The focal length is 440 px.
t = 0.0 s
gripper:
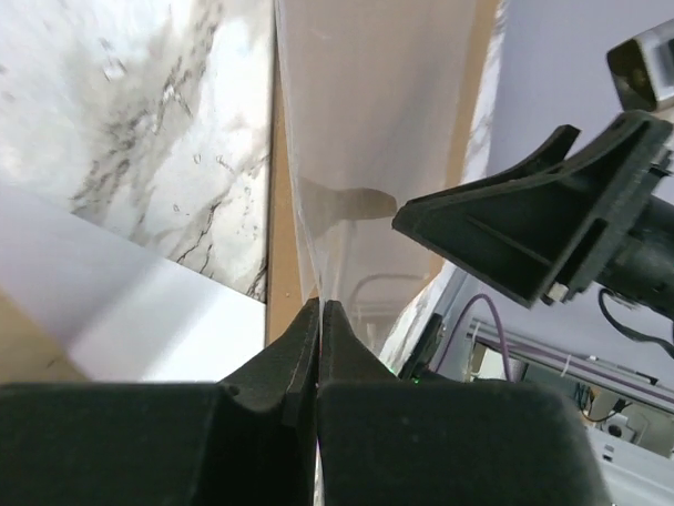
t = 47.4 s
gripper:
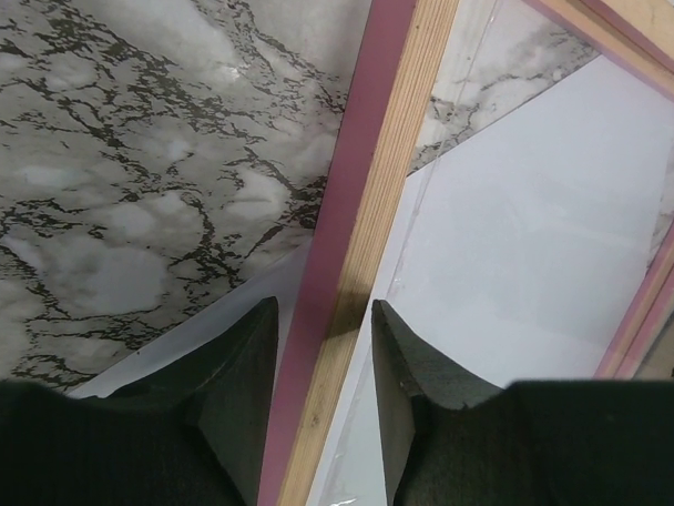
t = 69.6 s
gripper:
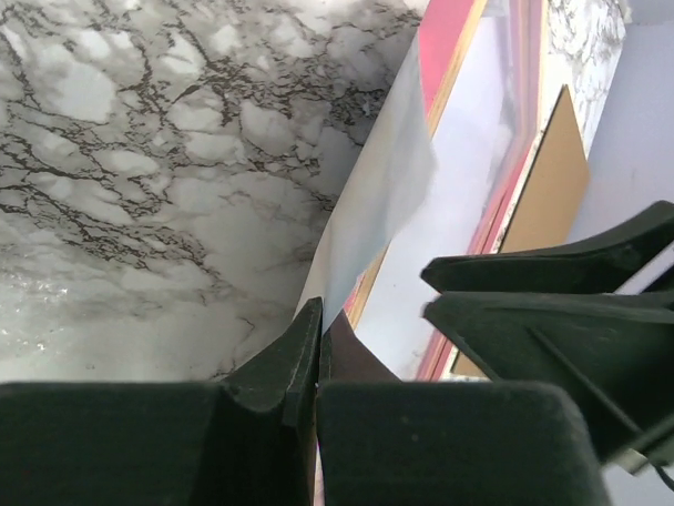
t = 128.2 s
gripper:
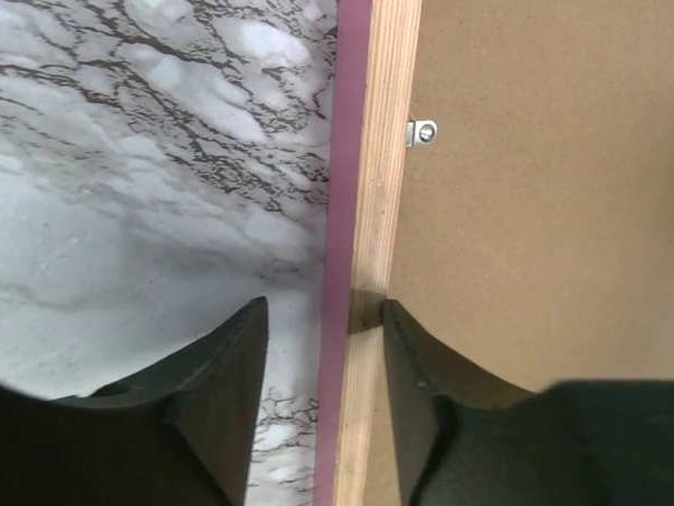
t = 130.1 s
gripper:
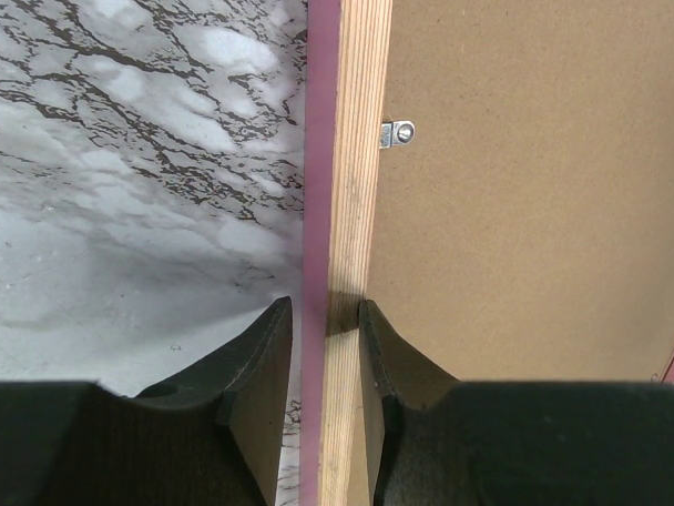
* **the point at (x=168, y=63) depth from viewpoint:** 11 cm.
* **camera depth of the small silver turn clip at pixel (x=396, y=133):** 14 cm.
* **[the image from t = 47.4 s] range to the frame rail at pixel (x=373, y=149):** 13 cm.
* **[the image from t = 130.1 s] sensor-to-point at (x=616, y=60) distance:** 17 cm.
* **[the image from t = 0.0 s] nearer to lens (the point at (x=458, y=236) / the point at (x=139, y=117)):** The point at (x=139, y=117).
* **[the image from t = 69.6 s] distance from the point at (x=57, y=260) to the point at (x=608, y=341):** 21 cm.
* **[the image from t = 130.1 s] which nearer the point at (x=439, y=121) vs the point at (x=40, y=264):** The point at (x=40, y=264).
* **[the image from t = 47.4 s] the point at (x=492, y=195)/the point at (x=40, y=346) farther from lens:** The point at (x=492, y=195).
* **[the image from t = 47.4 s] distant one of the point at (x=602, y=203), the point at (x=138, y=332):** The point at (x=602, y=203).
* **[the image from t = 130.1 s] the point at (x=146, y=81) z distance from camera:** 11 cm.
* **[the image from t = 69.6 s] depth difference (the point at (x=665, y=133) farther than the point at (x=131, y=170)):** 54 cm.
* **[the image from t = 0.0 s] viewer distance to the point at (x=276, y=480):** 6 cm.
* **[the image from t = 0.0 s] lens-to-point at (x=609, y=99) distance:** 47 cm.
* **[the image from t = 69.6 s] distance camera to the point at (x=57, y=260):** 18 cm.
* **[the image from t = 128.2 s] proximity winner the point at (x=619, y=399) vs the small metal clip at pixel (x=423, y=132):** The point at (x=619, y=399).
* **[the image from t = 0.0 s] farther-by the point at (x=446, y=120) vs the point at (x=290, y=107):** 18 cm.
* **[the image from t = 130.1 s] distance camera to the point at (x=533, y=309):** 22 cm.
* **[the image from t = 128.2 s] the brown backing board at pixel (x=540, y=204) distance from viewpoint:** 18 cm.
